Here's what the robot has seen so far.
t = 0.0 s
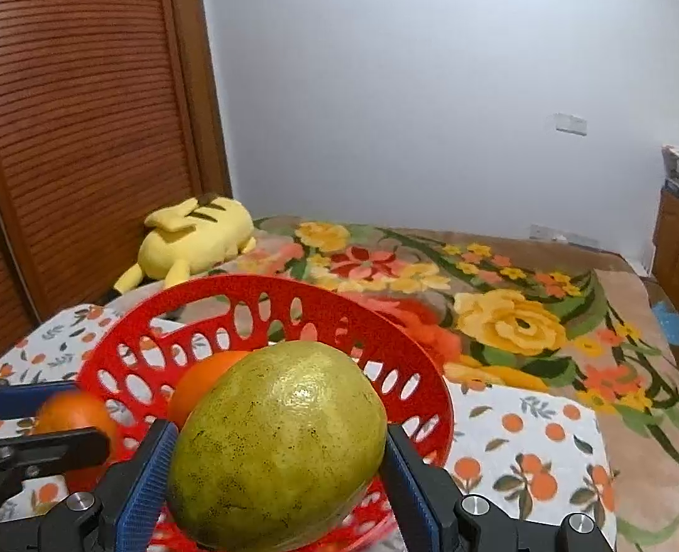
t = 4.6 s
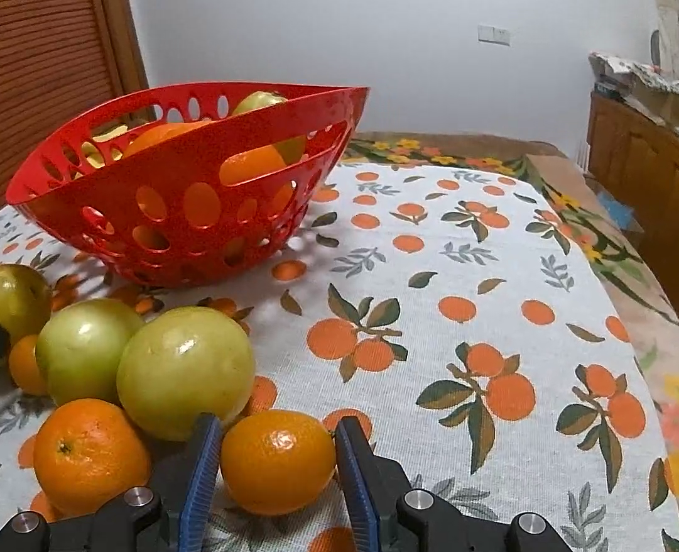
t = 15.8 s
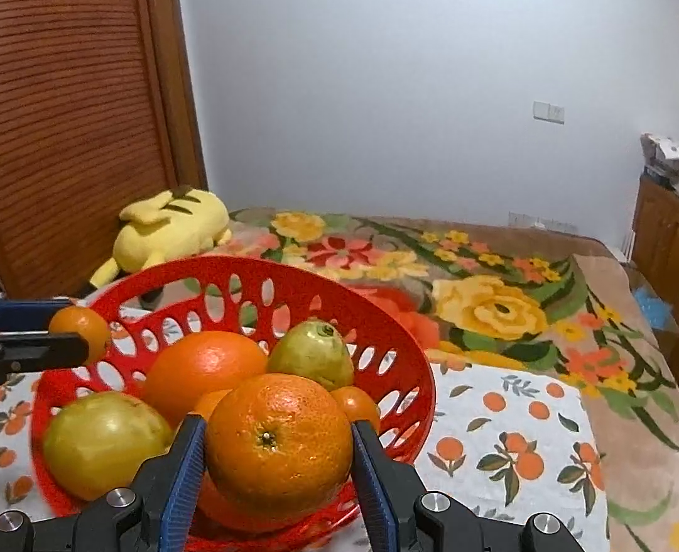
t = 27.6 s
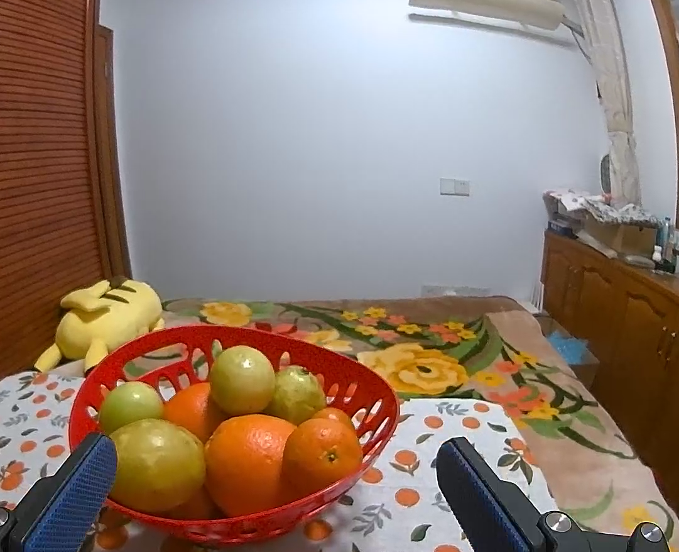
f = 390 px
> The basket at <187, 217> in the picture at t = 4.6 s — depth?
around 158 mm
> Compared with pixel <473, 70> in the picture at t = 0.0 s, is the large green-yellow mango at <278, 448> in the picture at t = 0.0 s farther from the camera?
no
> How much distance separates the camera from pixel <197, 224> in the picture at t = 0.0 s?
around 1069 mm
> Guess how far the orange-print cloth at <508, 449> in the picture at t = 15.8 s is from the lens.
around 254 mm
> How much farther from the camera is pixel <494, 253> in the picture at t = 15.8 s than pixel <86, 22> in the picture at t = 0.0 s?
465 mm
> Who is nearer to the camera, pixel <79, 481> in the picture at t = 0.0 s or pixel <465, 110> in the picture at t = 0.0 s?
pixel <79, 481> in the picture at t = 0.0 s
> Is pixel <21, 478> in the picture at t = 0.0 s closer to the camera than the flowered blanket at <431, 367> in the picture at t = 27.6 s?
yes
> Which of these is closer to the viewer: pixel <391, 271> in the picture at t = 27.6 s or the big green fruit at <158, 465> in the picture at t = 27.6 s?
the big green fruit at <158, 465> in the picture at t = 27.6 s
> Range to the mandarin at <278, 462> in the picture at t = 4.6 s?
around 101 mm
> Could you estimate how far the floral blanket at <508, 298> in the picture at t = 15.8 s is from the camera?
around 957 mm
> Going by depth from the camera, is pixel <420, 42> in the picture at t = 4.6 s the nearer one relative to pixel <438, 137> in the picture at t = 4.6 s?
no
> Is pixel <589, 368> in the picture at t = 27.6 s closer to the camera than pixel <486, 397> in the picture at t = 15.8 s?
no
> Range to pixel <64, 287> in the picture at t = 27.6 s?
around 977 mm
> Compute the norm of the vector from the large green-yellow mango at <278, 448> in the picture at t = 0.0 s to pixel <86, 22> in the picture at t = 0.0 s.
around 1169 mm
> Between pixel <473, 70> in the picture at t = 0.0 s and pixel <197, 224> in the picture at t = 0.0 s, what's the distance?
around 1512 mm
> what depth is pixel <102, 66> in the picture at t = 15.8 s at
around 853 mm
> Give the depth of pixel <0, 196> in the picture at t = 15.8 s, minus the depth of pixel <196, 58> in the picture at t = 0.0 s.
-1134 mm
